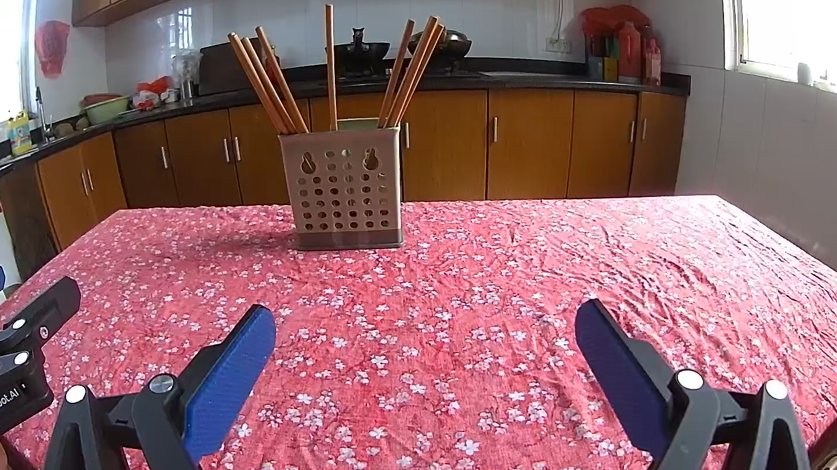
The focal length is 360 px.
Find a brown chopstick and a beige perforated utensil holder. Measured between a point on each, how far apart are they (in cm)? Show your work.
Brown chopstick: pixel (298, 121), depth: about 35.2 cm
Beige perforated utensil holder: pixel (343, 177), depth: about 38.5 cm
Difference in the image plane: about 7.1 cm
Depth difference = 38.5 - 35.2 = 3.3 cm
Total distance = sqrt(difference in the image plane^2 + depth difference^2) = sqrt(7.1^2 + 3.3^2) = 7.8 cm
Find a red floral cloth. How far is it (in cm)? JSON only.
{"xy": [425, 425], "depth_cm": 19.9}
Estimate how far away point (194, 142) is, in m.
1.406
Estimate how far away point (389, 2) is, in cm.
178.2
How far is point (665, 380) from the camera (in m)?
0.061
